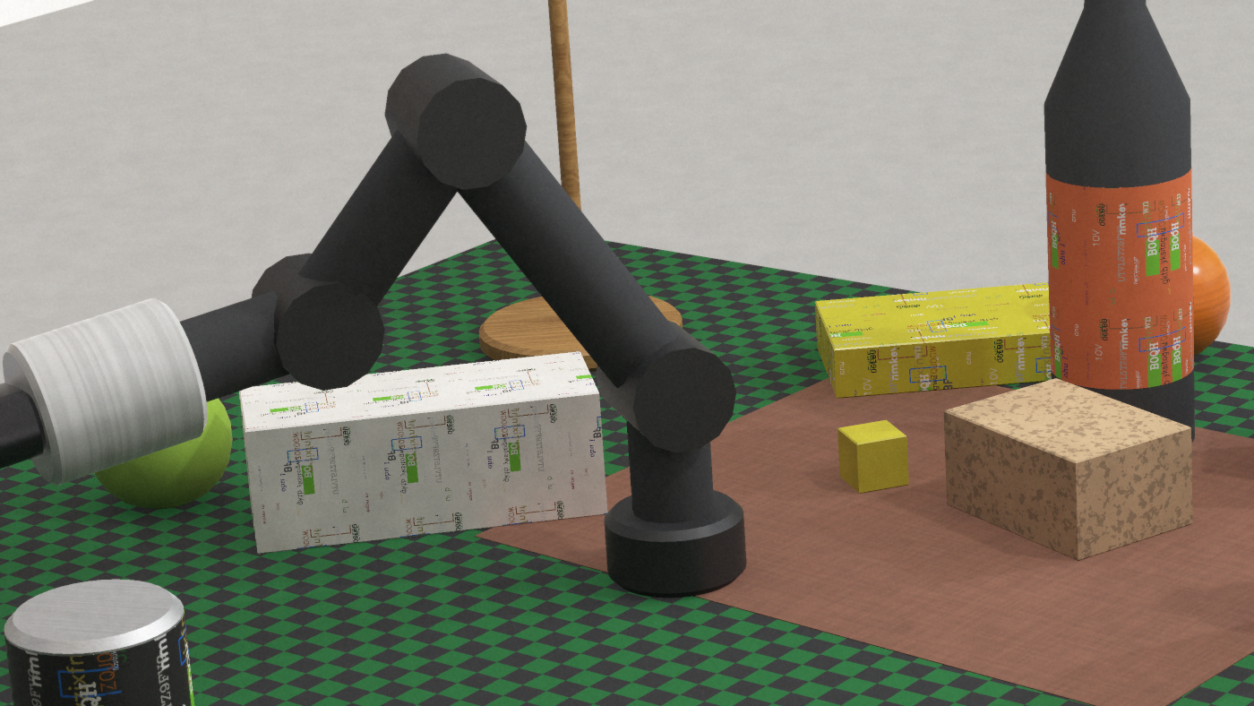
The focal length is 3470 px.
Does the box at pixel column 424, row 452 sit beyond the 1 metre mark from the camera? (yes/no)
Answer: Yes.
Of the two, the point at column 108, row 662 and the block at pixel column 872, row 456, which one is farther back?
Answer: block at pixel column 872, row 456
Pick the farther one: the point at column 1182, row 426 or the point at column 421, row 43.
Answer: point at column 421, row 43
